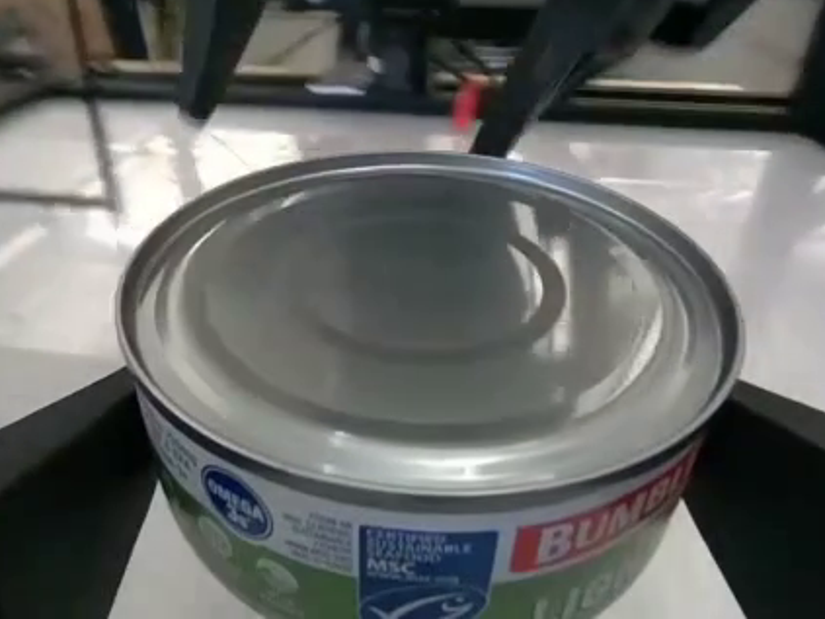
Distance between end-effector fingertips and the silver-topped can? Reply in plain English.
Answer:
roughly 2.5 centimetres
